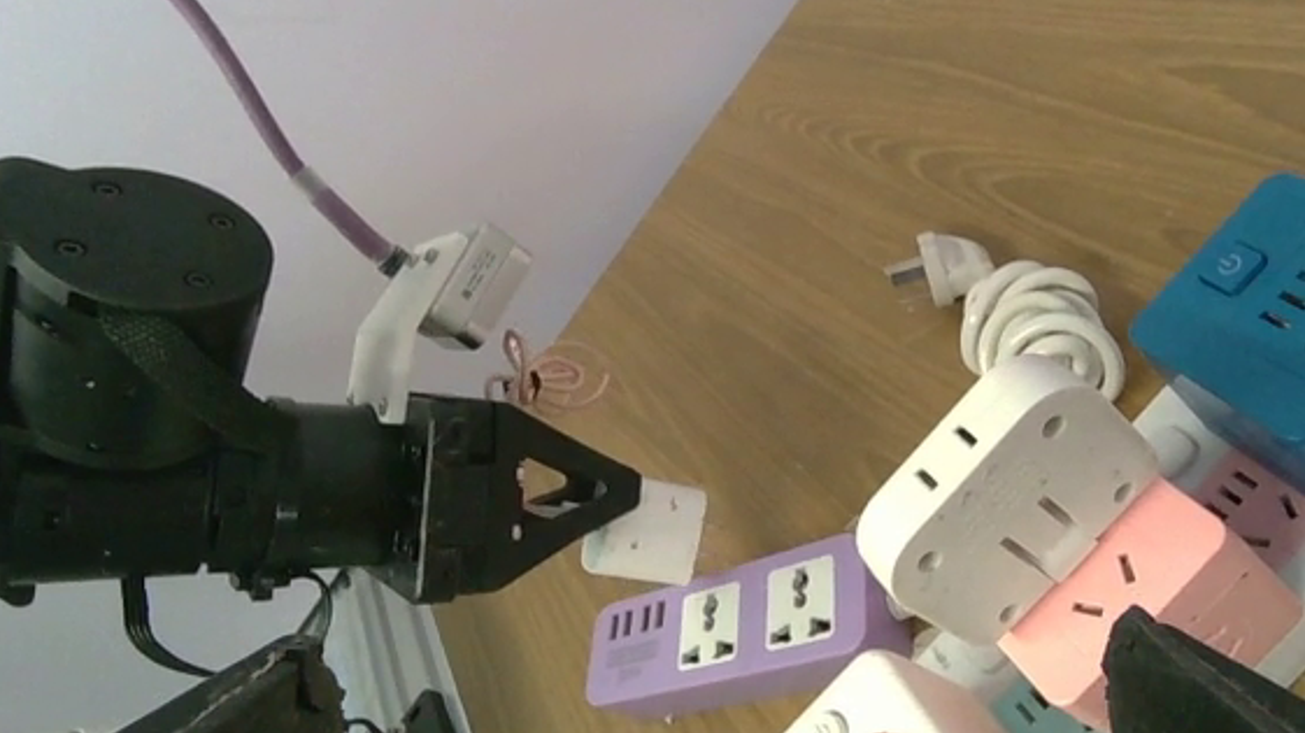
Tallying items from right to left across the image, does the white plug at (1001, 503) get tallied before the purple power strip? yes
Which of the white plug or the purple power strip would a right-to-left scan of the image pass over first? the white plug
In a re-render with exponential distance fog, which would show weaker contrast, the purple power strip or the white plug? the purple power strip
